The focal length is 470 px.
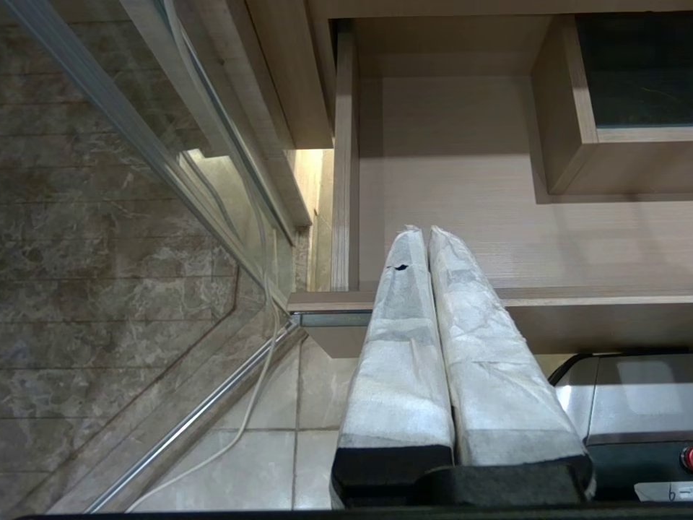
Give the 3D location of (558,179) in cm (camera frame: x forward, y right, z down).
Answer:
(48.8, 23.0, -8.8)

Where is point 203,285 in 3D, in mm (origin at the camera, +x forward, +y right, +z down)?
(747, -223, 40)

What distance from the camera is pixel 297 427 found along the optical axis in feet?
2.184

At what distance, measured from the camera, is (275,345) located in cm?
70.2

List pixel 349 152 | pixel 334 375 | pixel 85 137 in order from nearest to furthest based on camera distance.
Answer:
1. pixel 349 152
2. pixel 334 375
3. pixel 85 137

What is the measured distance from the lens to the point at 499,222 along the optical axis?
51.2cm

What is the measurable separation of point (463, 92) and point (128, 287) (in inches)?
22.59

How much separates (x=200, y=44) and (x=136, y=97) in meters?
0.109

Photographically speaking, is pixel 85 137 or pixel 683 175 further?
pixel 85 137

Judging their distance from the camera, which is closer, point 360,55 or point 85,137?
point 360,55

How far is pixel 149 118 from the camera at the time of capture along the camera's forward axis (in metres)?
0.307

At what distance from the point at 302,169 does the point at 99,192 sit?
0.390 metres

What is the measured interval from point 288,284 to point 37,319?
1.293 ft

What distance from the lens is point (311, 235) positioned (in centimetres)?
75.0

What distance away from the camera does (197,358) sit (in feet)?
2.291

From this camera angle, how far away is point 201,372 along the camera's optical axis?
689 mm

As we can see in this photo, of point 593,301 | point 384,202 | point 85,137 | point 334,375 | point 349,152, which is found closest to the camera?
point 593,301

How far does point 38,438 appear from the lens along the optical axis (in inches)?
26.64

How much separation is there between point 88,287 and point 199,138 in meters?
0.487

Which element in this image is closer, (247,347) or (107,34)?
(107,34)

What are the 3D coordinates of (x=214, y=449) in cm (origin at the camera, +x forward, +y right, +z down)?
(66.2, -18.4, 26.6)

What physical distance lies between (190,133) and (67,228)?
0.550 m

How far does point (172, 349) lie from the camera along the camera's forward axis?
70.5cm
